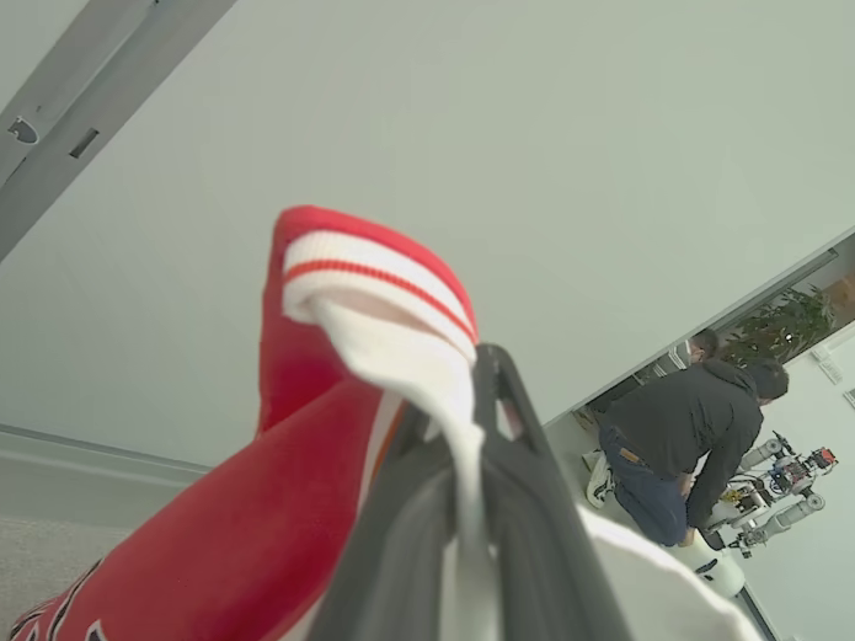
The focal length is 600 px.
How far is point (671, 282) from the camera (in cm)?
102.1
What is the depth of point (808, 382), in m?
3.398
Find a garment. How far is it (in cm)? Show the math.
Position in the image: (687, 417)
Edges: (653, 469), (754, 387)
Size in pixels = sqrt((754 - 653)**2 + (469 - 387)**2) = 130 px
True size ~ 53.4 cm
Depth = focal length * true size / size in pixels = 600 * 53.4 / 130 = 246.5 cm
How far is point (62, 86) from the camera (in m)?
0.465
